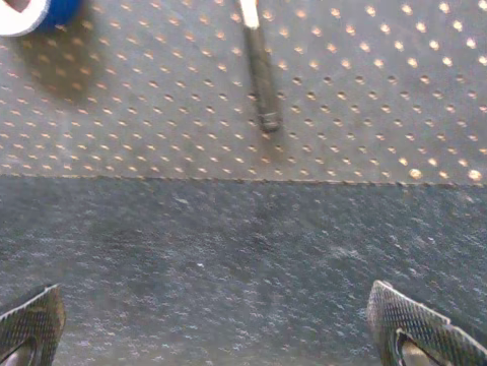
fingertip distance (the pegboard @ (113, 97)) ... 26.7 cm
